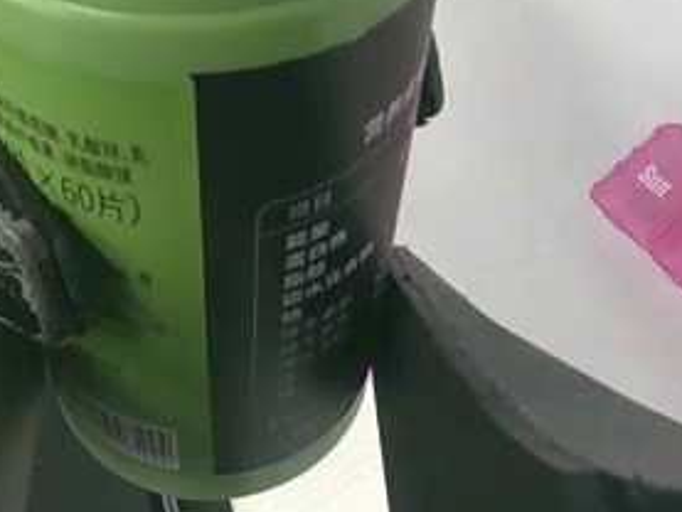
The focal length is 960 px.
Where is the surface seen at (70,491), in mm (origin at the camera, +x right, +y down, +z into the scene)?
(-124, 107, 439)

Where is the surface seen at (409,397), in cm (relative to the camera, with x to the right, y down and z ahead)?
(0.7, 1.4, 10.0)

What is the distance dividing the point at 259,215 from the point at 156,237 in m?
0.010

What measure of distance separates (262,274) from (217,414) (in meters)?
0.025

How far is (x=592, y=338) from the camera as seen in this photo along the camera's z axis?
352 mm

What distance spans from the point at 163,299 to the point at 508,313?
280mm

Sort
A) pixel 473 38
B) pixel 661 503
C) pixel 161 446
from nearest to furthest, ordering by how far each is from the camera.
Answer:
pixel 661 503 → pixel 161 446 → pixel 473 38

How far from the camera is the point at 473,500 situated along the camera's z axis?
0.077 m

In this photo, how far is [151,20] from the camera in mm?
74

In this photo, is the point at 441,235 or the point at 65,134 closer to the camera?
the point at 65,134

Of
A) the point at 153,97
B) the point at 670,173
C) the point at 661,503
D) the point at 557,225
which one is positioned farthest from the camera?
the point at 557,225

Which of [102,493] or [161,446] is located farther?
[102,493]

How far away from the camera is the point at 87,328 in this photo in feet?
0.351

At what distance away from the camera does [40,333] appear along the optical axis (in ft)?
0.336

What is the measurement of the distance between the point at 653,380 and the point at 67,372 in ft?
0.850

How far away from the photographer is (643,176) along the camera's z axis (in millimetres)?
337

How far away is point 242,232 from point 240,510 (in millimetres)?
322

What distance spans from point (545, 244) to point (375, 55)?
0.293 meters

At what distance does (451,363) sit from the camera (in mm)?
100

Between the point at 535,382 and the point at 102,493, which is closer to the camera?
the point at 535,382

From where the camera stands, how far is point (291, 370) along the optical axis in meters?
0.116

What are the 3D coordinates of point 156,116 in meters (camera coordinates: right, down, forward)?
(-0.016, -0.012, 0.082)

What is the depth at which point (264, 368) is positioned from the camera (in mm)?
113
